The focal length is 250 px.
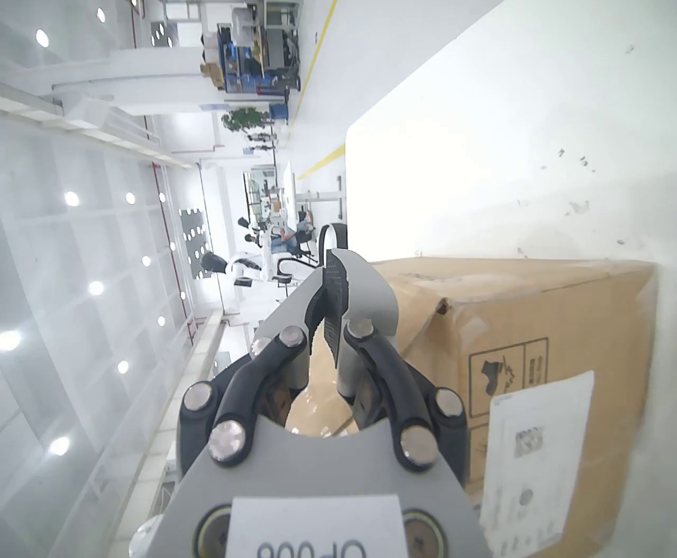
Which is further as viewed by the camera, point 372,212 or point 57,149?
point 57,149

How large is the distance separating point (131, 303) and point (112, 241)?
4.739 ft

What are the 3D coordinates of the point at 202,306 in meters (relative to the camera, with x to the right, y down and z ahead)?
(-3.931, 1.168, 7.732)

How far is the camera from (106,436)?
4399mm

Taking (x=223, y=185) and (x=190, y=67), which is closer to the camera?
(x=190, y=67)

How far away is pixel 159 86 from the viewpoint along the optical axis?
4853mm

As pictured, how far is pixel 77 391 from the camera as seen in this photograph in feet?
13.205

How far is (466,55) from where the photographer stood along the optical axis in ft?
0.952

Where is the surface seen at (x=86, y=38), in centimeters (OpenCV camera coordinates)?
(-465.9, -442.2, 419.8)

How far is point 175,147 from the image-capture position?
6.623 meters

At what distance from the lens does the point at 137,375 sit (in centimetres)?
547.1

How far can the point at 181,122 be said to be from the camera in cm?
641.9

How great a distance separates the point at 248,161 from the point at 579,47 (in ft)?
25.248

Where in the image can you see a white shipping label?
[534,449]

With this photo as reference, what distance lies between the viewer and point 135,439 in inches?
198.92

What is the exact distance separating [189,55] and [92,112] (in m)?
2.183

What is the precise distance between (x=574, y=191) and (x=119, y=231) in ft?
24.095

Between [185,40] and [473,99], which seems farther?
[185,40]
